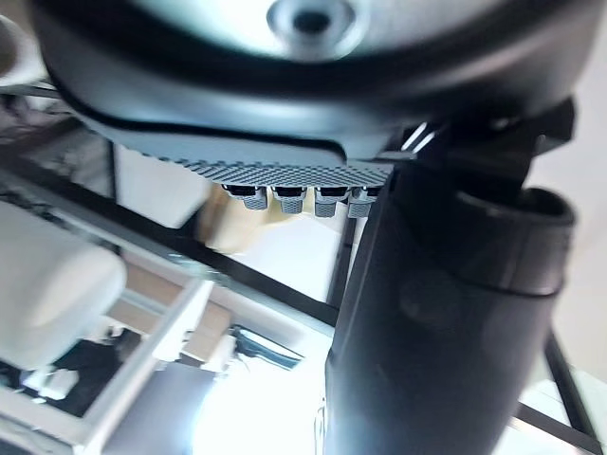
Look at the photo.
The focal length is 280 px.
Point (467, 60) from point (408, 154), distance in m? Tell me briefly.
Answer: Close to 0.017 m.
How far away does point (116, 84) sit from the point where this was shot in m? Tell me briefly.
Answer: 0.046 m or so.
Is point (358, 354) less than 0.045 m out from the lens? Return a boolean.
Answer: False
Checking: how far is point (369, 421) from my camera right now in m? Tell me briefly.
Answer: Approximately 0.060 m.
From where this photo was taken, how far away is point (280, 154) in m? Tell me briefly.
Answer: That's 0.061 m.
Taking depth into account, what's the distance between point (372, 282) and point (358, 354) in m? Tell me briefly.
Answer: My estimate is 0.017 m.
Guess how far point (467, 60) is from the lens. I need it in m. Tell me briefly.
Answer: Close to 0.040 m.
